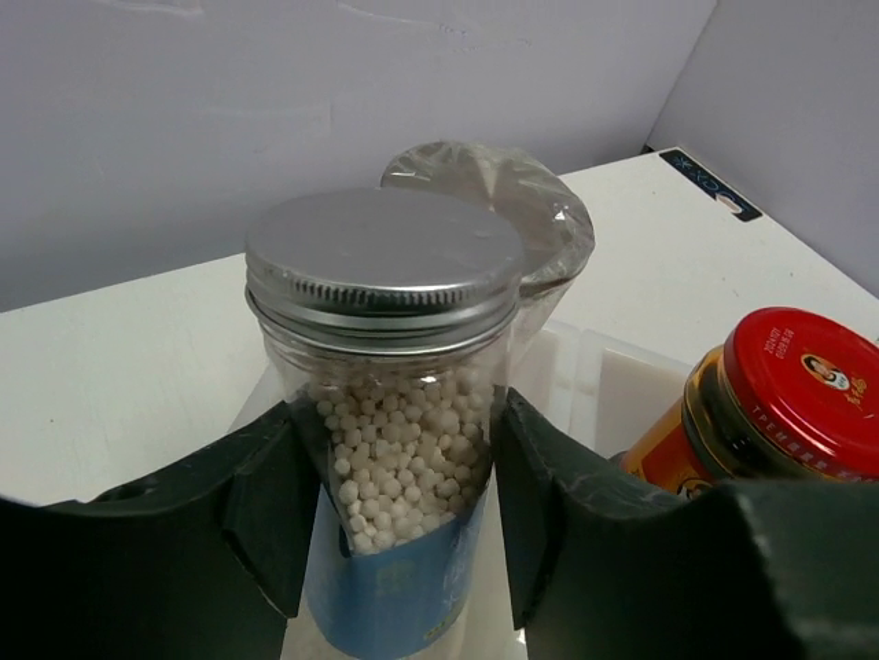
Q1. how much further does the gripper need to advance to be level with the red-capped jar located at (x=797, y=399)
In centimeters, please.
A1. 0.6 cm along the approach axis.

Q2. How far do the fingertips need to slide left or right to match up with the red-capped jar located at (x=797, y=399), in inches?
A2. From here, 4.6 in right.

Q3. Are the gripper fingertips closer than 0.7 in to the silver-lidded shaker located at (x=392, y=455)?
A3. no

